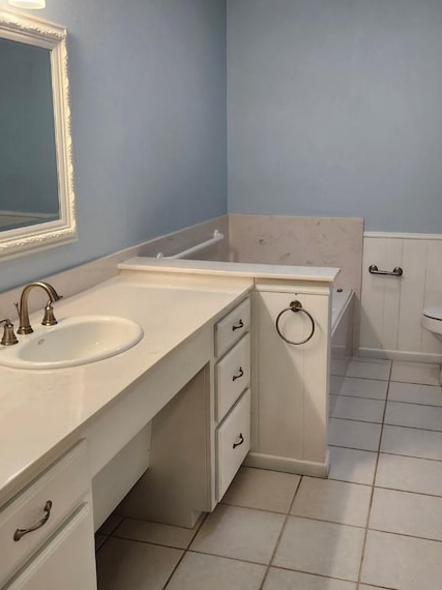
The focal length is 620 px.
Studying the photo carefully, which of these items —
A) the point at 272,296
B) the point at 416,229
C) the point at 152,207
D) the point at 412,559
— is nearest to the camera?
the point at 412,559

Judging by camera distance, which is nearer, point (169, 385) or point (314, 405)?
point (169, 385)

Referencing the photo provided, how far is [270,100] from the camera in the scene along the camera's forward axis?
145 inches

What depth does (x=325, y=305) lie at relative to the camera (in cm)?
233

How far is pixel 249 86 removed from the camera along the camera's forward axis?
371cm

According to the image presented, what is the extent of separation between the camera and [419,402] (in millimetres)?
3220

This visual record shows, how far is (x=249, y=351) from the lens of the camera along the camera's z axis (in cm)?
245

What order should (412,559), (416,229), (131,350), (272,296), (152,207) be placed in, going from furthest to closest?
(416,229), (152,207), (272,296), (412,559), (131,350)

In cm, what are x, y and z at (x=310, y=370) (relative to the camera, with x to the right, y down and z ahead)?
(35, 29, 244)

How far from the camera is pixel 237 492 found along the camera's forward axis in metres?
2.42

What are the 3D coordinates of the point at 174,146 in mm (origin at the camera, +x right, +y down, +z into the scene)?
(-230, -735, 3050)

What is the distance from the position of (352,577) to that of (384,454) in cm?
80

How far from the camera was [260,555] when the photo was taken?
2059 millimetres

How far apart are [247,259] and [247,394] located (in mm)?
1620

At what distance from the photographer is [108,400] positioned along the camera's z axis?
1361 mm

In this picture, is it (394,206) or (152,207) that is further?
(394,206)

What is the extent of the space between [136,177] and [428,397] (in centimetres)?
189

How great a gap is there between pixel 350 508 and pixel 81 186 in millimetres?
1551

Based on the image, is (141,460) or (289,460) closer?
(141,460)

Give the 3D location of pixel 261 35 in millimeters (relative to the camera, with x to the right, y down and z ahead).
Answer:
(240, -1539, 3622)

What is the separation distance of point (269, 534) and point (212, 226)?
76.0 inches

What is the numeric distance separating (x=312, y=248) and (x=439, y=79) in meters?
1.21

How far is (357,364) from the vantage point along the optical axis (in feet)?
12.3
